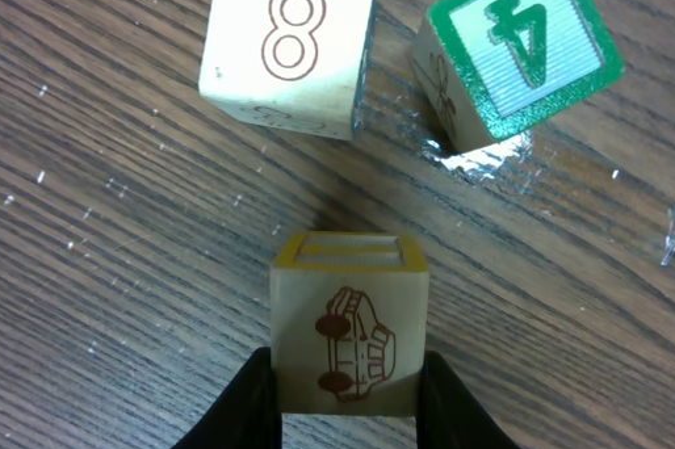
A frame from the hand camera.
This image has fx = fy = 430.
From the camera's view, the green-faced wooden cube at pixel <515, 54> is not on which side of the circle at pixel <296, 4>: left or right?
Answer: Left.
To approach the green-faced wooden cube at pixel <515, 54> from the side away from the circle, do I come in from the right or left, in the camera view?
Answer: Right.
